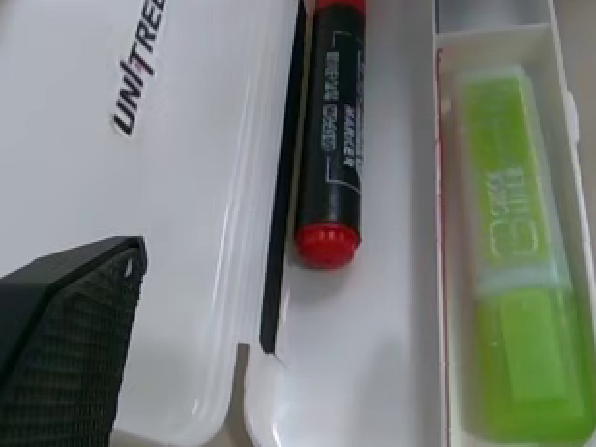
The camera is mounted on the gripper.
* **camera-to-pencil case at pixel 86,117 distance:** 18 cm
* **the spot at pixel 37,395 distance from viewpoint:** 7 cm
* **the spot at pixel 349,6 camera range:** 26 cm
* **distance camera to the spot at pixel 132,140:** 19 cm
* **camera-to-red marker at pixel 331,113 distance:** 24 cm
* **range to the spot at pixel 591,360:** 18 cm
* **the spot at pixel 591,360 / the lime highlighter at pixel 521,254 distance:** 3 cm
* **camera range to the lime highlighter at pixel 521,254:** 20 cm
